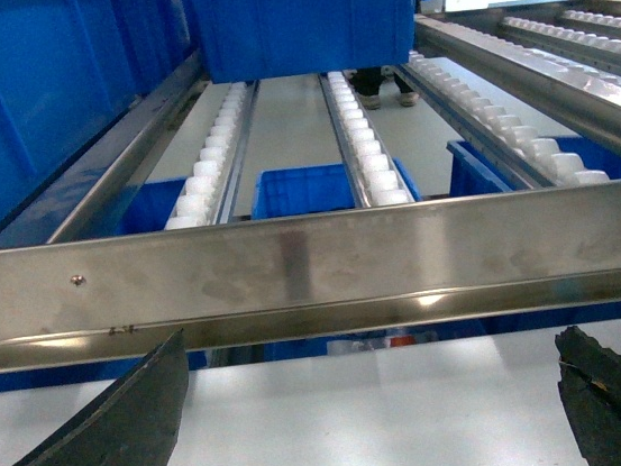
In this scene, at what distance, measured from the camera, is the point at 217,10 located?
679 mm

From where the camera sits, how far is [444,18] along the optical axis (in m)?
1.190

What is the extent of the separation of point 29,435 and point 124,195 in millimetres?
211

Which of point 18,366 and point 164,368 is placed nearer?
point 164,368

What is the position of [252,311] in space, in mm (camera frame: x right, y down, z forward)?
(-38, 51, 293)

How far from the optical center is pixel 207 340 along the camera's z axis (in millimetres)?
302

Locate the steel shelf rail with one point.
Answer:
(319, 268)

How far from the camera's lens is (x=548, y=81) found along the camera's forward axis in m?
0.517

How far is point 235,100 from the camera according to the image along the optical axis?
0.636 m

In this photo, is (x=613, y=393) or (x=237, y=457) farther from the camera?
(x=237, y=457)

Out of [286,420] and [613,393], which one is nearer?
[613,393]

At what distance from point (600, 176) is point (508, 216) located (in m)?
0.114

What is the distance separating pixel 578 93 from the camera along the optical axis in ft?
1.510

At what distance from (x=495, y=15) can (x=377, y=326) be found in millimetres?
1172

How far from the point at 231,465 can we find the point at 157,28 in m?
0.639

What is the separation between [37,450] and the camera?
6.5 centimetres

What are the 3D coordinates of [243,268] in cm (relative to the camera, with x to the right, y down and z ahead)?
(-4.1, 2.2, 27.3)

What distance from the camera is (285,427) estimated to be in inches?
13.62
